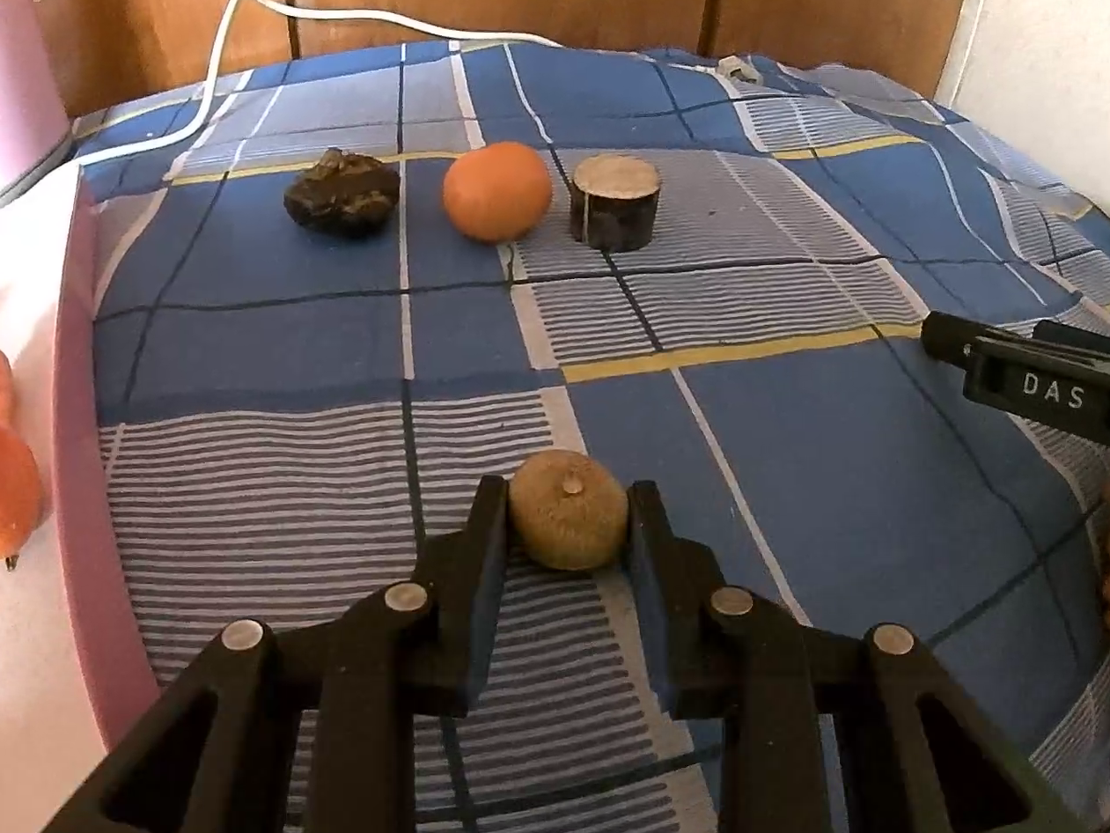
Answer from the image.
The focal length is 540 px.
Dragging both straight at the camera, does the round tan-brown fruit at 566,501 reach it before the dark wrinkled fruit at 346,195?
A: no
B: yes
B
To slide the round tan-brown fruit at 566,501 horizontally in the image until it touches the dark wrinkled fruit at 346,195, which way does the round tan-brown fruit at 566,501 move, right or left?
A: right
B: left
B
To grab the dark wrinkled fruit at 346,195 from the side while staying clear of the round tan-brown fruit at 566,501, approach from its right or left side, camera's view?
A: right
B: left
B
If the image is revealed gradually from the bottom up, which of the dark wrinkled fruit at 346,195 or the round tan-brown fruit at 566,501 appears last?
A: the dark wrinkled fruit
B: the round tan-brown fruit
A
